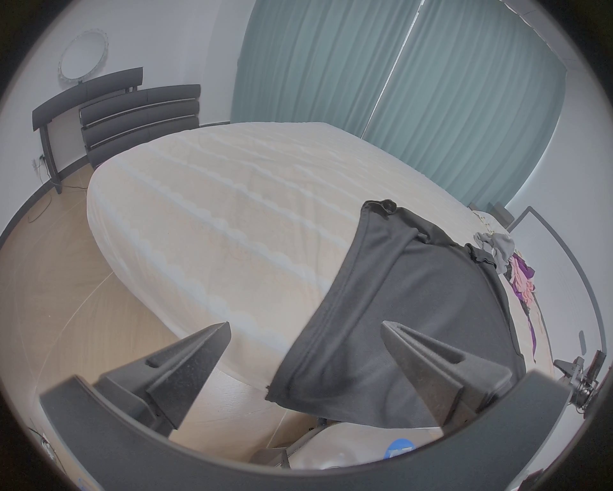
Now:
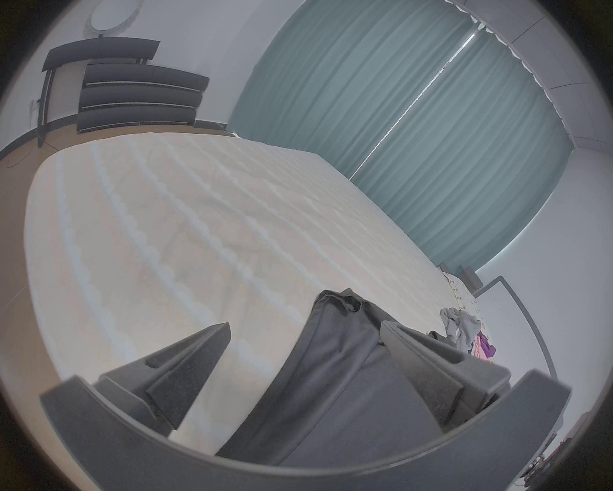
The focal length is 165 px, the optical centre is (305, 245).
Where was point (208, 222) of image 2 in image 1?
[268, 169]
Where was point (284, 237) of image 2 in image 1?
[325, 175]
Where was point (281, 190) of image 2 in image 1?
[308, 149]
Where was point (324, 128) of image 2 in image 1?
[323, 97]
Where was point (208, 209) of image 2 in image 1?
[264, 163]
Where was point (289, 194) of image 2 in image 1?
[316, 151]
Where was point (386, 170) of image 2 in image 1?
[393, 121]
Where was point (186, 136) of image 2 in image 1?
[217, 127]
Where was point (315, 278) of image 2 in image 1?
[357, 197]
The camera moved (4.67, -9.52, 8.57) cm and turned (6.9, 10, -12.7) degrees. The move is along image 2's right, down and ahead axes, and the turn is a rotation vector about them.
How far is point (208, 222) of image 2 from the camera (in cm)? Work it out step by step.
In image 1: (268, 169)
Lens distortion: too large to triangulate
Depth ≈ 21.8 cm
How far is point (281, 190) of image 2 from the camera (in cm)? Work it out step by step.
In image 1: (308, 149)
Lens distortion: too large to triangulate
Depth ≈ 40.8 cm
